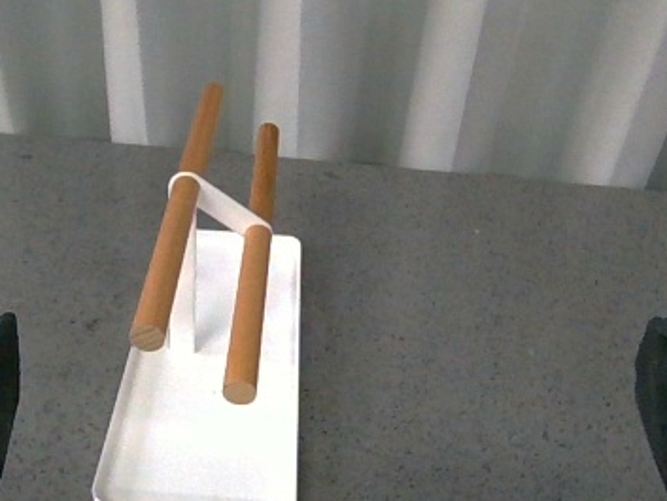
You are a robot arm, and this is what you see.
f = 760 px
- Please say distance from gripper finger tip until the white tray seen at (206, 433). Give it in meters. Return JSON.
- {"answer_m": 0.355}
